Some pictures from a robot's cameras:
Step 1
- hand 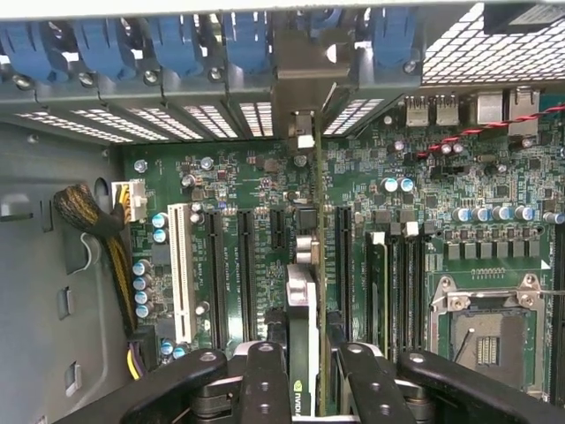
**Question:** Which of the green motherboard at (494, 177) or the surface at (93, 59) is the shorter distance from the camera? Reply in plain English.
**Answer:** The surface at (93, 59), it seems.

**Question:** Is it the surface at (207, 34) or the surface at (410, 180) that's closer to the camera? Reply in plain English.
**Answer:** Pretty sure it's the surface at (207, 34).

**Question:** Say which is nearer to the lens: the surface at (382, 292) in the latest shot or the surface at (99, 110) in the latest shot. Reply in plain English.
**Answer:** It looks like the surface at (99, 110) in the latest shot is nearer.

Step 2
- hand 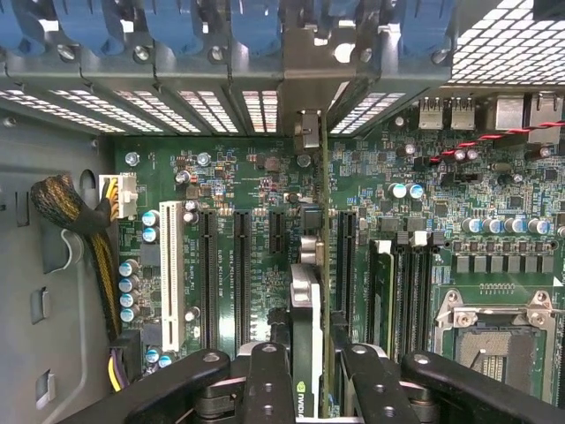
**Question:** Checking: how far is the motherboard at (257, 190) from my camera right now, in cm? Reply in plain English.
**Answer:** The camera is 20.6 centimeters from the motherboard at (257, 190).

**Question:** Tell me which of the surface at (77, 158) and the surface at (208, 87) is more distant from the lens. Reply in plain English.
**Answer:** Farther: the surface at (77, 158)

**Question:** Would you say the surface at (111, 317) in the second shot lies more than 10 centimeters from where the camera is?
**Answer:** Yes

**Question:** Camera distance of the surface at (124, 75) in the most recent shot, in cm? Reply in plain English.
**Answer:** Close to 9.5 centimeters.

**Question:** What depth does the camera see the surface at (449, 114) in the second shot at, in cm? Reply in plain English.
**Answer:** 19.1 centimeters.

